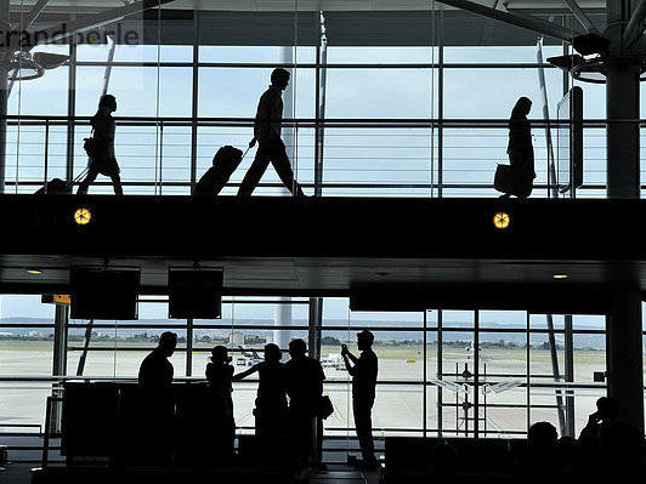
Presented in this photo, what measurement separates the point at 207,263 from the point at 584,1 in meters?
12.4

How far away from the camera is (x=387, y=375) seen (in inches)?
710

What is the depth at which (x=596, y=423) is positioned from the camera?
8.79 m

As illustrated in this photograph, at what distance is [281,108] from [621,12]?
559cm

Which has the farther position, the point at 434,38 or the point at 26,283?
the point at 434,38

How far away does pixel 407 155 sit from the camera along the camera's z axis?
779 inches

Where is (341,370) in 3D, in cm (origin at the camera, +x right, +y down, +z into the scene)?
(41, 279, 1927)

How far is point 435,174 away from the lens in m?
19.7

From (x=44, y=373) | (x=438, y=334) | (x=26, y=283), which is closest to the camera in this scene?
(x=26, y=283)

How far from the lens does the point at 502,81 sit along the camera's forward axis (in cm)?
2053

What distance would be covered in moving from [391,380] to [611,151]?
6.43m

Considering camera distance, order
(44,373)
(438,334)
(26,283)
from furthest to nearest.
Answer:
(44,373)
(438,334)
(26,283)

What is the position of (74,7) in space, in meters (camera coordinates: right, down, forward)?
(-5.81, -5.48, 20.80)

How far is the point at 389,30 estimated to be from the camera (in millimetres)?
20764

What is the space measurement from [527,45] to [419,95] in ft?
8.90

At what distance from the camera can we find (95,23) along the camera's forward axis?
15.7 metres

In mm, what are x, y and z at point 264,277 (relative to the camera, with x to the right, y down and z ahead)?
(-918, 549, 13861)

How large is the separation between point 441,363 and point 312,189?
4.68m

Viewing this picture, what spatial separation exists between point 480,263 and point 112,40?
41.2 feet

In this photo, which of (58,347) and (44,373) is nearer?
(58,347)

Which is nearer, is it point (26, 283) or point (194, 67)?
point (26, 283)

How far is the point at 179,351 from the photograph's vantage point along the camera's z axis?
18957 mm

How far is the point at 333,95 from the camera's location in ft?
66.1
